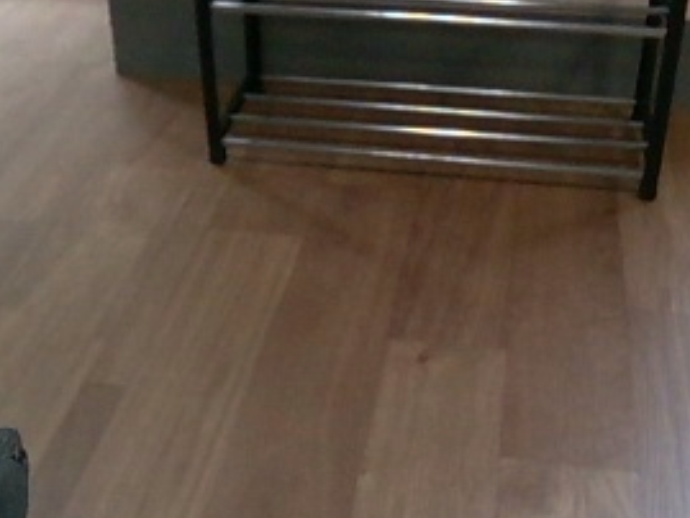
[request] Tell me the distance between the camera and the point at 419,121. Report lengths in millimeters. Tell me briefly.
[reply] Its depth is about 1239 millimeters.
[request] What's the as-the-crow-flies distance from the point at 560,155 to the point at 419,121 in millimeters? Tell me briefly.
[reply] That's roughly 178 millimeters.
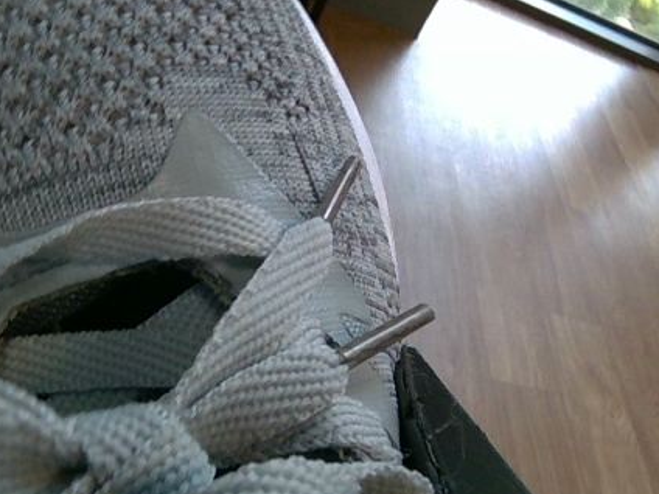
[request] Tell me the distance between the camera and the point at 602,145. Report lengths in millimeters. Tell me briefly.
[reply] Its depth is about 1220 millimeters.
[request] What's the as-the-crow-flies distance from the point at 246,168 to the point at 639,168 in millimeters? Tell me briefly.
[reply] That's roughly 1307 millimeters.
